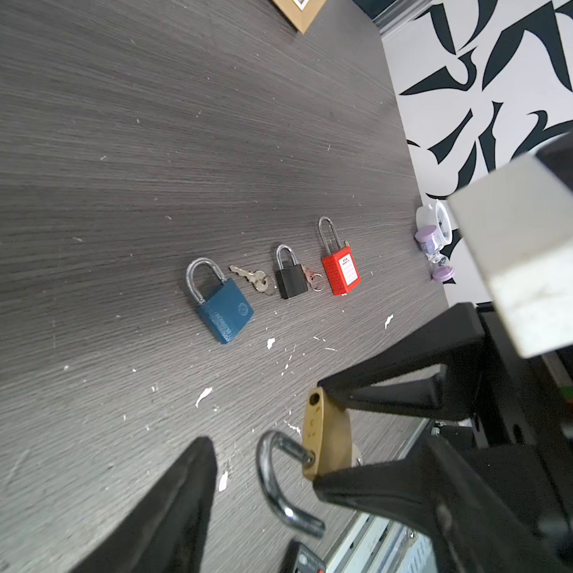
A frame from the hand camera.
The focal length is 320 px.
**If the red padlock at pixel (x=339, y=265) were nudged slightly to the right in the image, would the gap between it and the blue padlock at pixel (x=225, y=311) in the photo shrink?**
No.

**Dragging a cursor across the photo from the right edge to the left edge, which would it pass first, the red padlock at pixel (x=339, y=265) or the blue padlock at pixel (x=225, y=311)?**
The red padlock.

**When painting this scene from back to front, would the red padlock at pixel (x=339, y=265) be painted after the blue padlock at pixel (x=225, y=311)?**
No.

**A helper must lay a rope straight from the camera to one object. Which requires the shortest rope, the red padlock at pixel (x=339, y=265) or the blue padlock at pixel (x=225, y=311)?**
The blue padlock.

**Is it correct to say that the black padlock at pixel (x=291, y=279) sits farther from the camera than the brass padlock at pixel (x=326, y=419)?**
Yes.

